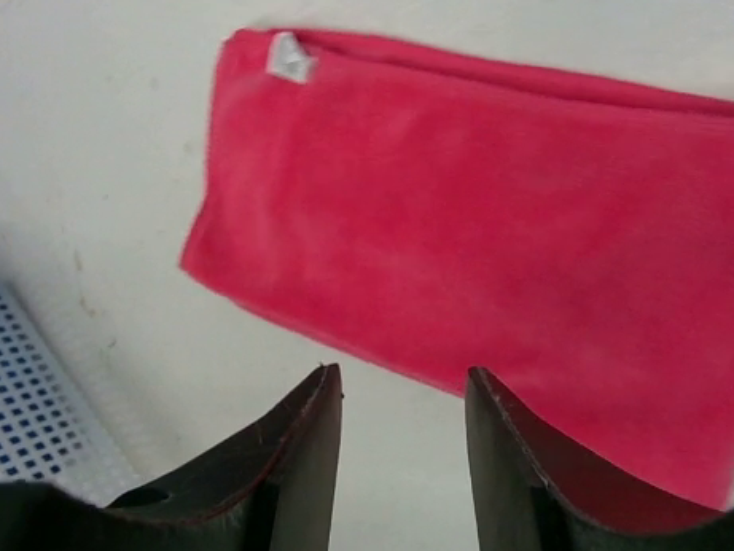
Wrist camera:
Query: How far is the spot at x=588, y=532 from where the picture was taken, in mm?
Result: About 54 mm from the camera.
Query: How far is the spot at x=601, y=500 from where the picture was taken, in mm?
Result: About 73 mm from the camera.
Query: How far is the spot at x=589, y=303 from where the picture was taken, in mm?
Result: About 267 mm from the camera.
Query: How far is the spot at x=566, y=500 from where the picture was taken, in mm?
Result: About 73 mm from the camera.
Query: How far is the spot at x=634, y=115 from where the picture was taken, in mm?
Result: About 246 mm from the camera.
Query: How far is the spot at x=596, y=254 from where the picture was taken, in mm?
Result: About 263 mm from the camera.
